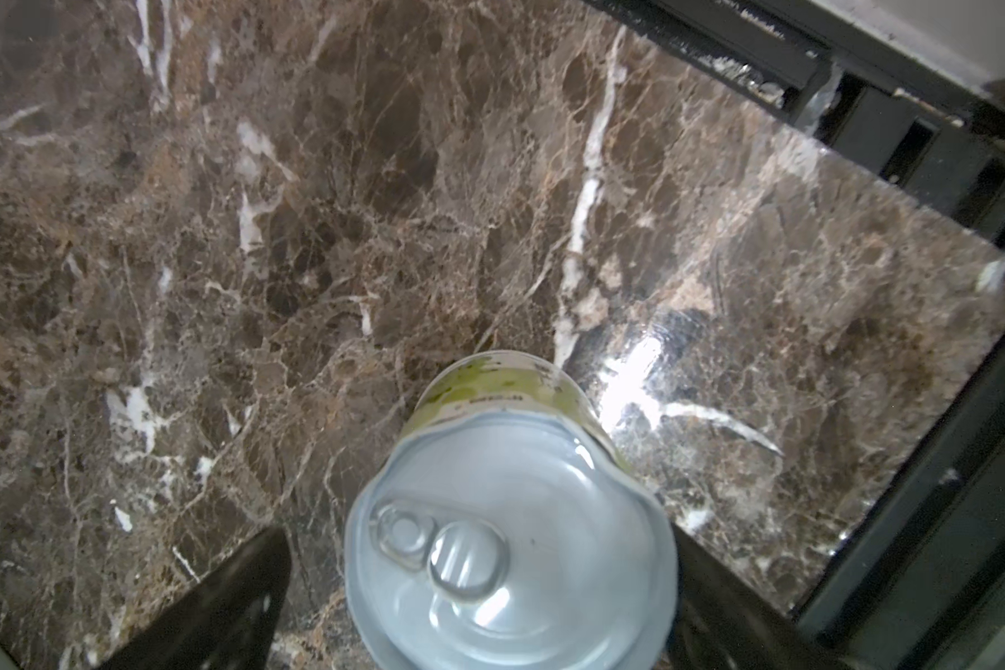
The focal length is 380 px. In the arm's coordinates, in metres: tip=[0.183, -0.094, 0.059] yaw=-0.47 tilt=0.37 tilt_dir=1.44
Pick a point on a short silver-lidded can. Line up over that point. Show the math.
Short silver-lidded can: at (511, 556)
Going straight down, the gripper lands at: (481, 453)
Offset right in the picture ≈ 0.012 m
Offset up in the picture ≈ 0.010 m (measured in the arm's xy plane; from this camera angle, the point appears below the landing spot)
Picture right, in the arm's axes = (cos(yaw), sin(yaw)) = (cos(-0.47), sin(-0.47)) = (0.892, -0.453)
Picture up, in the arm's axes = (-sin(yaw), cos(yaw)) = (0.453, 0.892)
Move = offset right × picture right + offset up × picture up = 0.012 × (0.892, -0.453) + 0.010 × (0.453, 0.892) = (0.015, 0.003) m
New position = tip + move = (0.183, -0.094) + (0.015, 0.003) = (0.198, -0.091) m
Length of the move = √(0.015² + 0.003²) = 0.015 m
Lined up before moving (within 0.02 m)? 0.015 < 0.02, so yes
